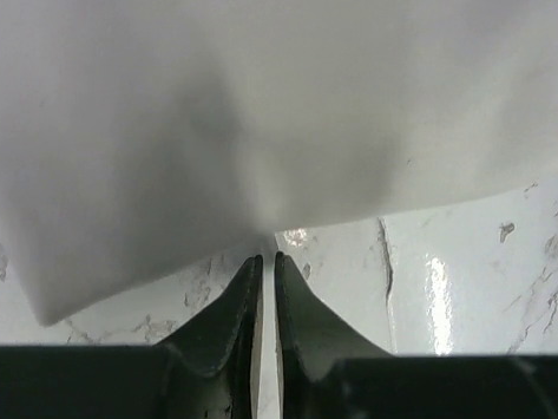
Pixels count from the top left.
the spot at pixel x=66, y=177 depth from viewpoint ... 121 millimeters.
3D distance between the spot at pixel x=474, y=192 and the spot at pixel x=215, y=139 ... 98 millimeters.
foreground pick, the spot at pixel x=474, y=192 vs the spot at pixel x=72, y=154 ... The spot at pixel x=72, y=154.
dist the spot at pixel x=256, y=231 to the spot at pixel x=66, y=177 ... 58 millimeters.
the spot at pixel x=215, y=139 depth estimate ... 130 millimeters.
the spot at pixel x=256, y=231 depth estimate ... 147 millimeters.
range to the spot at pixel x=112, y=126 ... 119 millimeters.
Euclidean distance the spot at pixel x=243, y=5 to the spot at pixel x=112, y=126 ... 46 millimeters.
